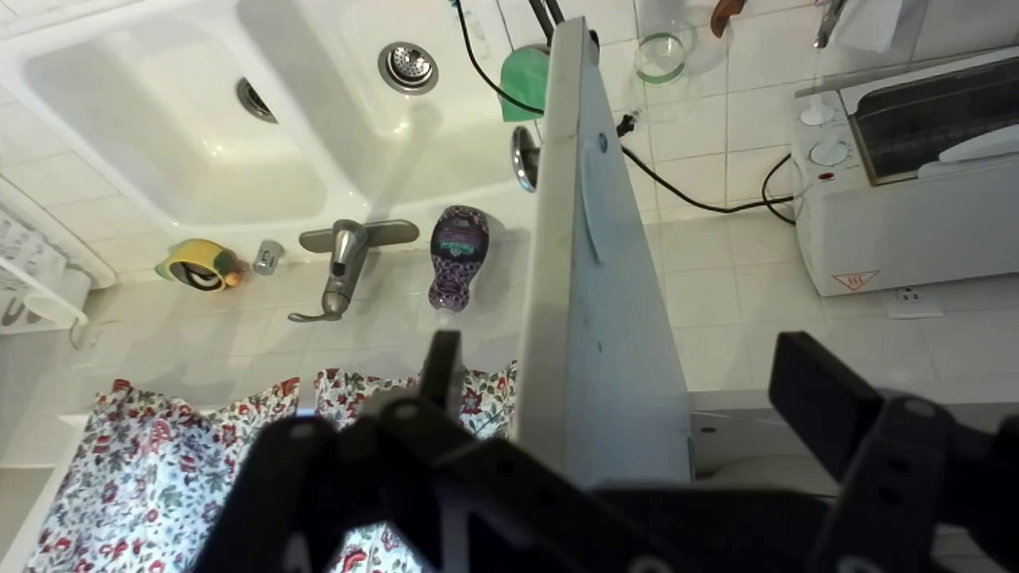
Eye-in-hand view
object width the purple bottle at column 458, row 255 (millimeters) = 91
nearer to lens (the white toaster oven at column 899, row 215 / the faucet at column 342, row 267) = white toaster oven
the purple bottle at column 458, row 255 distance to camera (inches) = 39.4
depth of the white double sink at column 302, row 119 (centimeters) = 97.6
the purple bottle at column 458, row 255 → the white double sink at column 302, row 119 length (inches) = 13.5
